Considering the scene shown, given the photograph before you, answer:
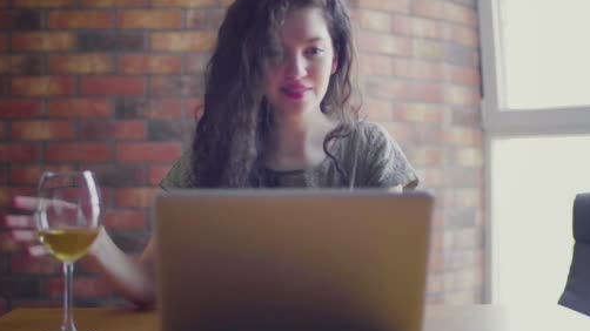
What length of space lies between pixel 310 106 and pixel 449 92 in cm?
130

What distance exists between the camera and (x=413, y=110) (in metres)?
2.68

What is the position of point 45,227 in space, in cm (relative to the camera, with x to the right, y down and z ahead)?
(-31, 8, 88)

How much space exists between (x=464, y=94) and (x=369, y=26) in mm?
562

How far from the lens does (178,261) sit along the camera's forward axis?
26.9 inches

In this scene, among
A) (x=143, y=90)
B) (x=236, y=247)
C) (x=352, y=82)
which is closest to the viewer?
(x=236, y=247)

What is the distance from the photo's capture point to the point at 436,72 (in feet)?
9.06

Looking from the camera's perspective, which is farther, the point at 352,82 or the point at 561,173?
the point at 561,173

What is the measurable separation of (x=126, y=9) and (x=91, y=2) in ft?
0.42

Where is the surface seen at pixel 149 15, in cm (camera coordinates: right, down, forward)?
(-51, -53, 250)

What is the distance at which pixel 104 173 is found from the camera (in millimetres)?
2490

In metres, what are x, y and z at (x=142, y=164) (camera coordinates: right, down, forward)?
(-0.54, 0.00, 2.49)

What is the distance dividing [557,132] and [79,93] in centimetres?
184

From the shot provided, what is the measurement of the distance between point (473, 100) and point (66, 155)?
1.61m

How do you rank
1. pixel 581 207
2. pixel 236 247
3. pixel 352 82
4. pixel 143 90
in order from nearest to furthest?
pixel 236 247 → pixel 581 207 → pixel 352 82 → pixel 143 90

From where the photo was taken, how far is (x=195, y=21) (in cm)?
248

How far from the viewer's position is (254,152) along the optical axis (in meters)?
1.68

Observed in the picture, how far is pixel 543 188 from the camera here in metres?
2.87

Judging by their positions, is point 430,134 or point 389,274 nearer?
point 389,274

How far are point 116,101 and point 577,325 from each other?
1893mm

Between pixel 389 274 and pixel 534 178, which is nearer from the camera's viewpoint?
pixel 389 274

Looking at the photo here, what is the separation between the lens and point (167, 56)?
8.19ft

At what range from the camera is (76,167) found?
2.50 m
